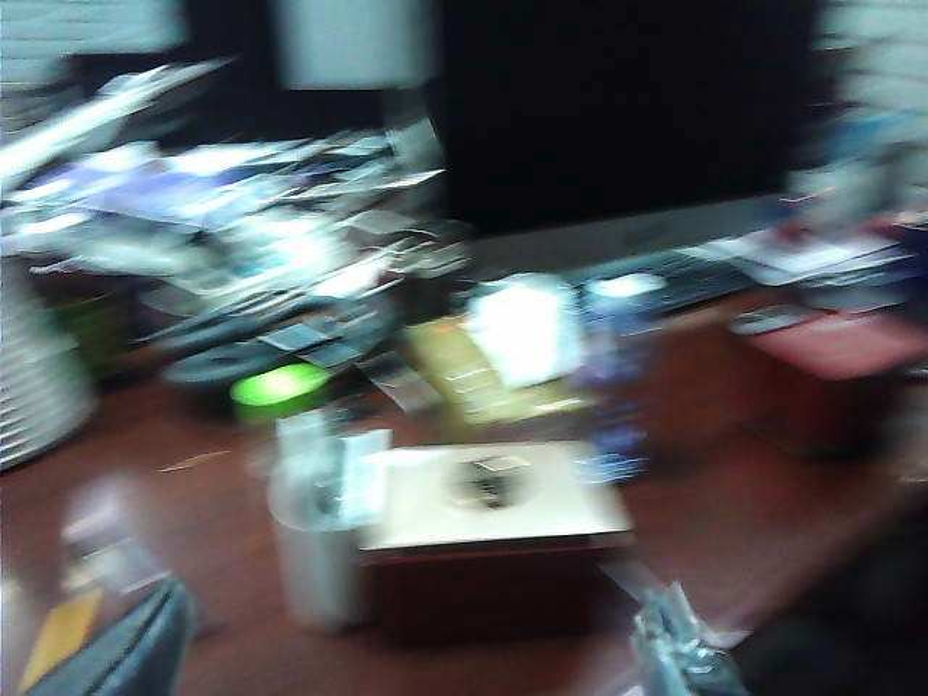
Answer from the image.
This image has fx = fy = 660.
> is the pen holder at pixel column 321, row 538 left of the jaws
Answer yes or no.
Yes
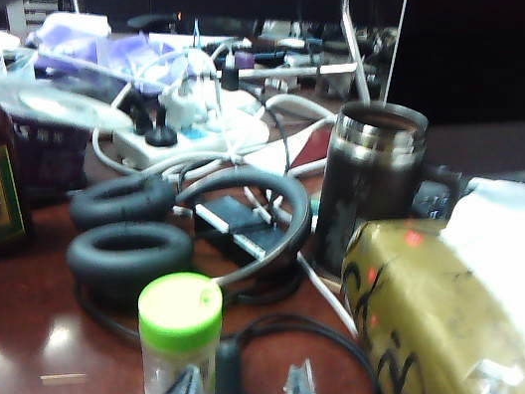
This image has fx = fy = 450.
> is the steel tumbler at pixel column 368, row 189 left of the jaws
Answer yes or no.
No
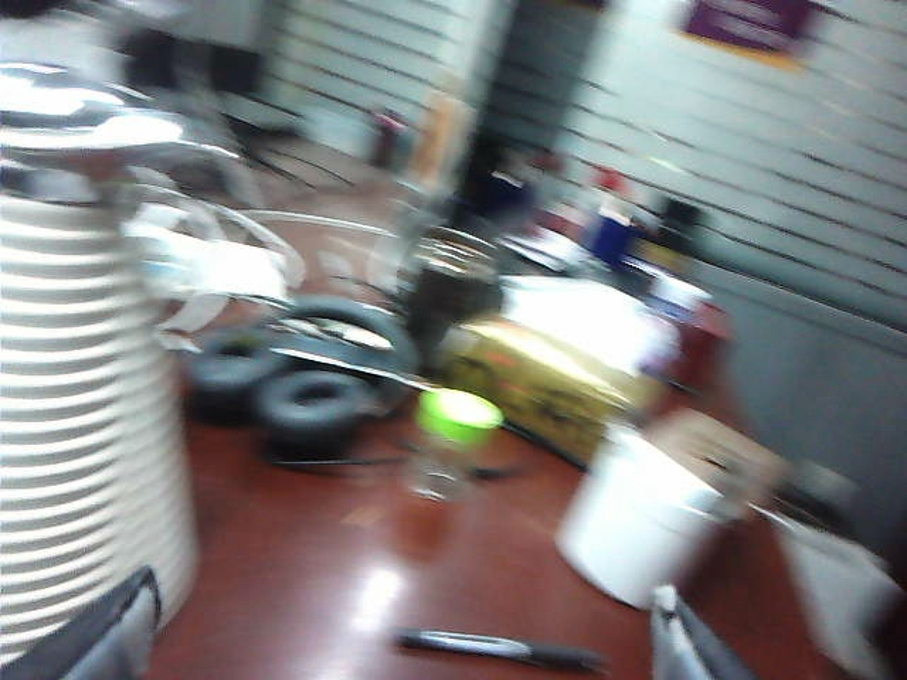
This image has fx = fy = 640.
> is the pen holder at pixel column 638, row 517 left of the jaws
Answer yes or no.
No
